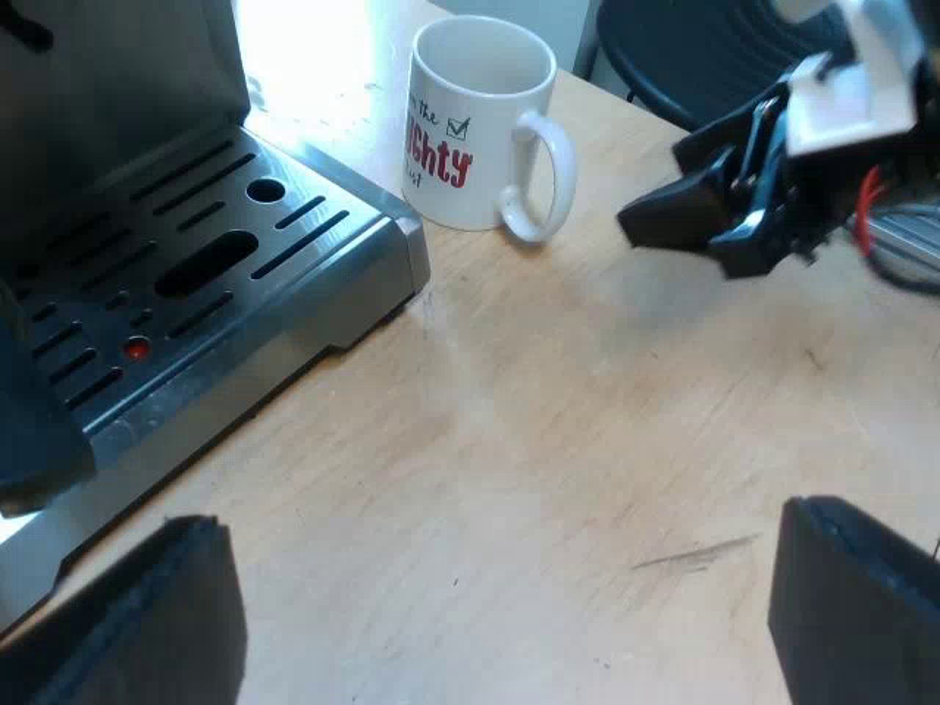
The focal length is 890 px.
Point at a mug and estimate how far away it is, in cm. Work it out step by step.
Pixel: (478, 124)
Edge pixels: (406, 123), (568, 134)
Size in the image = √((568 − 406)² + (134 − 123)²) = 162 px
Physical size ≈ 9.2 cm
Distance = focal length × physical size / size in the image = 890 × 9.2 / 162 = 50.5 cm
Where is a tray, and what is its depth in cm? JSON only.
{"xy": [221, 279], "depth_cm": 40.1}
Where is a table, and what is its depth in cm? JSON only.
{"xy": [588, 441], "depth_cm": 44.5}
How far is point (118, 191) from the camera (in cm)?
42.6
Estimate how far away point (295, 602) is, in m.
0.369
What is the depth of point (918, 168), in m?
0.345
